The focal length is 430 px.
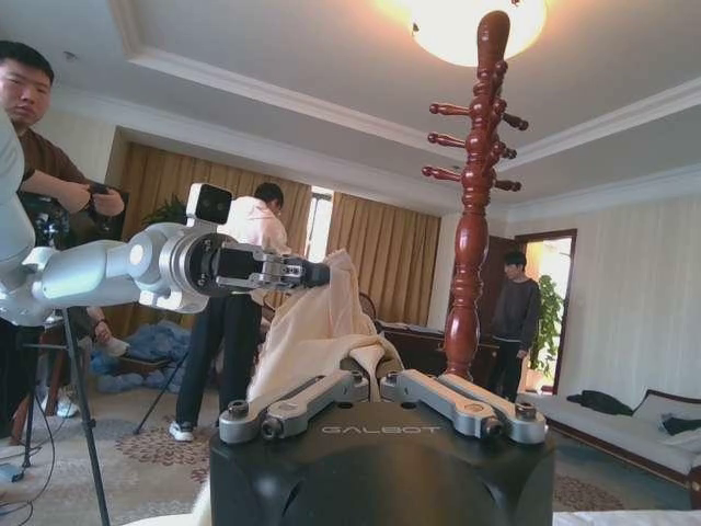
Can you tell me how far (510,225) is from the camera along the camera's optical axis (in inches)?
221.00

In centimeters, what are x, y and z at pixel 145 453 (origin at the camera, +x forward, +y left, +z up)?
(224.5, 105.9, -99.0)

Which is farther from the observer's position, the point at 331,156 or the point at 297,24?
the point at 331,156

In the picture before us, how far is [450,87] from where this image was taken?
3106 millimetres

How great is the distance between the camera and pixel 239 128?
430.7 centimetres

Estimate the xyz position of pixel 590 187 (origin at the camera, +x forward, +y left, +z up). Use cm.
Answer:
(435.1, -250.8, 79.8)

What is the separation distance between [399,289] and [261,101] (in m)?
3.104

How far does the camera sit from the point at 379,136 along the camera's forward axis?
3911 mm

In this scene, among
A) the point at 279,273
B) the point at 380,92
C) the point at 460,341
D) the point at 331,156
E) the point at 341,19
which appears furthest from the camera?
the point at 331,156

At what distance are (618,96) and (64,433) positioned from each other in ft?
13.161

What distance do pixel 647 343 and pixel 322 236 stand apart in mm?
3568

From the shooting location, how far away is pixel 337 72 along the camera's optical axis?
3159mm

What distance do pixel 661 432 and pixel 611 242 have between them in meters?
1.819

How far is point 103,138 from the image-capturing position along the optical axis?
400.1cm

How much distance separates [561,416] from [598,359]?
3.135 feet

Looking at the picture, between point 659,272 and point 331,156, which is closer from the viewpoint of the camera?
point 659,272

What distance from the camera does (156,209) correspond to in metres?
4.622

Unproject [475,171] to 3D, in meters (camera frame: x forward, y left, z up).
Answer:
(1.080, -0.329, 0.238)

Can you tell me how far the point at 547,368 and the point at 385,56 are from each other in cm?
380.0

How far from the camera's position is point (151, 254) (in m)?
0.473

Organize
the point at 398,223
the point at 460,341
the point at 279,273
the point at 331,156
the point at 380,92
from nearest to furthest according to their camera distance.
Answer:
the point at 279,273 < the point at 460,341 < the point at 380,92 < the point at 331,156 < the point at 398,223

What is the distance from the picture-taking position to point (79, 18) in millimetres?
2721

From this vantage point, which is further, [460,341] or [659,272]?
[659,272]
